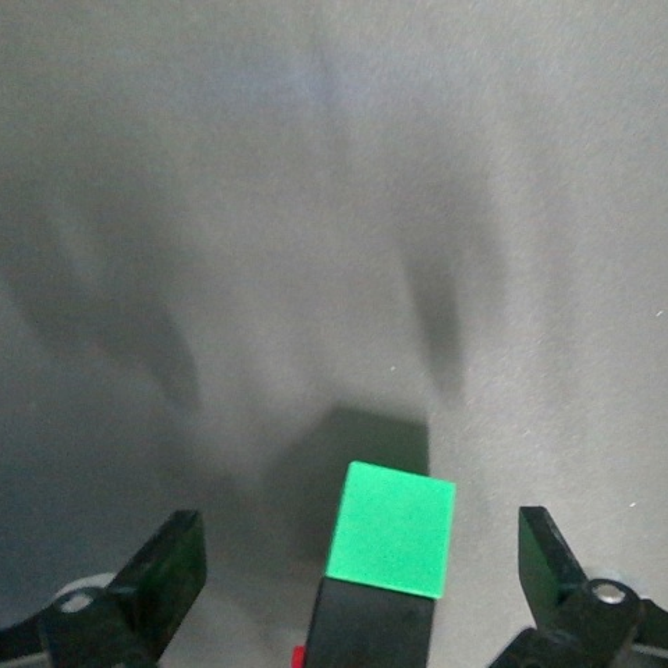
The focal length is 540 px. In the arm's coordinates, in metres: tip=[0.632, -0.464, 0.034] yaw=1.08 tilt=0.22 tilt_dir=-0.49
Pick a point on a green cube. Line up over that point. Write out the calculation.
Green cube: at (393, 528)
Where the gripper would land: (362, 543)
Offset right in the picture: about 0.009 m
Offset up in the picture: about 0.009 m
Picture right, in the arm's axes = (cos(yaw), sin(yaw)) = (cos(1.08), sin(1.08)) = (0.471, 0.882)
Picture up, in the arm's axes = (-sin(yaw), cos(yaw)) = (-0.882, 0.471)
Move = offset right * picture right + offset up * picture up = 0.009 * (0.471, 0.882) + 0.009 * (-0.882, 0.471) = (-0.004, 0.012) m
Goal = tip + move = (0.632, -0.464) + (-0.004, 0.012) = (0.628, -0.452) m
Length of the move = sqrt((-0.004)^2 + 0.012^2) = 0.013 m
Lined up before moving (within 0.02 m)? 0.013 < 0.02, so yes
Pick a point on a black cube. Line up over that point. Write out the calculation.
Black cube: at (365, 635)
Where the gripper would land: (362, 543)
Offset right in the picture: about 0.001 m
Offset up in the picture: about -0.013 m
Picture right, in the arm's axes = (cos(yaw), sin(yaw)) = (cos(1.08), sin(1.08)) = (0.471, 0.882)
Picture up, in the arm's axes = (-sin(yaw), cos(yaw)) = (-0.882, 0.471)
Move = offset right * picture right + offset up * picture up = 0.001 * (0.471, 0.882) + (-0.013) * (-0.882, 0.471) = (0.012, -0.005) m
Goal = tip + move = (0.632, -0.464) + (0.012, -0.005) = (0.644, -0.469) m
Length of the move = sqrt(0.012^2 + (-0.005)^2) = 0.013 m
Lined up before moving (within 0.02 m)? 0.013 < 0.02, so yes
